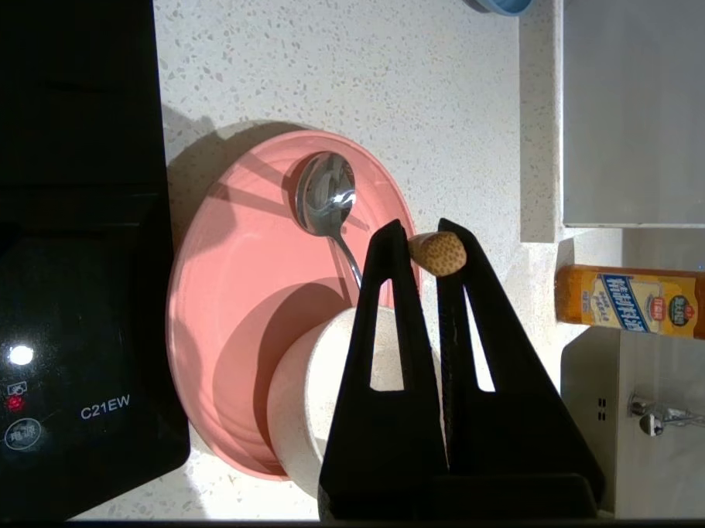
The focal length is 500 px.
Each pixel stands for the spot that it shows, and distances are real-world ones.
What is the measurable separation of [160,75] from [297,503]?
0.262 m

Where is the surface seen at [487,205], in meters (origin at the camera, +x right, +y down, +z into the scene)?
(0.132, -0.058, 0.494)

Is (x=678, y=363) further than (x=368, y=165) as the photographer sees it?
Yes

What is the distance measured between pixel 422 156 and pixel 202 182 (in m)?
0.203

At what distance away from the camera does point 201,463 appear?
0.271m

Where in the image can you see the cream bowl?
(310,400)

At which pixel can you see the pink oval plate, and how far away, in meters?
(241, 291), 0.276 meters

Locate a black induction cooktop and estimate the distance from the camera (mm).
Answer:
(17,253), 197 mm

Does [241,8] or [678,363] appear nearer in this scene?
[241,8]

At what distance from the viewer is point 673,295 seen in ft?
1.834

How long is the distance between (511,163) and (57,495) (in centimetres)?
47.6

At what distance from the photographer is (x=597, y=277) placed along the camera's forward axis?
2.034 ft

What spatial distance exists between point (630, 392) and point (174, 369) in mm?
1095

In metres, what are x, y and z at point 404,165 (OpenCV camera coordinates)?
(0.039, -0.076, 0.391)

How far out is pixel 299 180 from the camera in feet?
0.979

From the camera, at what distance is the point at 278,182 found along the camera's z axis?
0.291 m

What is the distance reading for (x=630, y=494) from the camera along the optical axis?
109.6 cm

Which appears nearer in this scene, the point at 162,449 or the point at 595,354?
the point at 162,449

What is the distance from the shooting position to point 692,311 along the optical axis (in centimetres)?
54.8

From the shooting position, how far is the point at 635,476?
1112mm

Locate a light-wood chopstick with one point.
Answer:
(441, 253)

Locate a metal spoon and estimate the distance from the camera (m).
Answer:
[326, 198], 0.299 m
